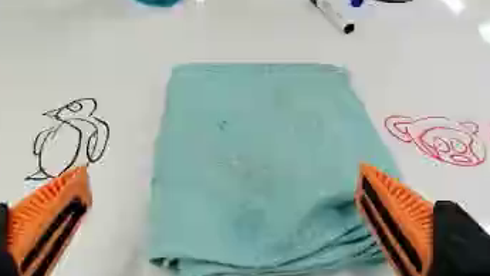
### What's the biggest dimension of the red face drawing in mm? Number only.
88

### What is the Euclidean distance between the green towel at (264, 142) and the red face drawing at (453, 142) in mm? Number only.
184

